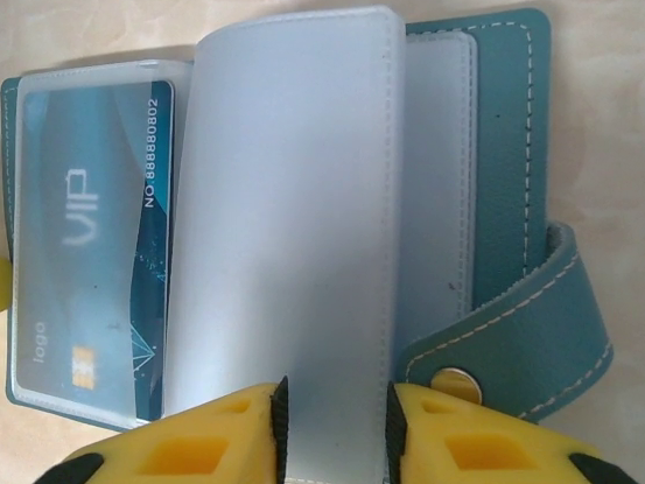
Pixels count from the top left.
Q: what depth is the teal strap near column 544, row 334 at
[cm]
A: 8.3 cm
Q: what's the real distance point column 404, row 322 to the blue credit card near column 90, row 216
[cm]
A: 8.5 cm
Q: Kindly provide the distance between point column 616, row 350 and the teal strap near column 544, row 334. [cm]
A: 2.0 cm
Q: Please give distance of point column 567, row 142 from the pale snap near column 458, row 383. [cm]
A: 5.3 cm
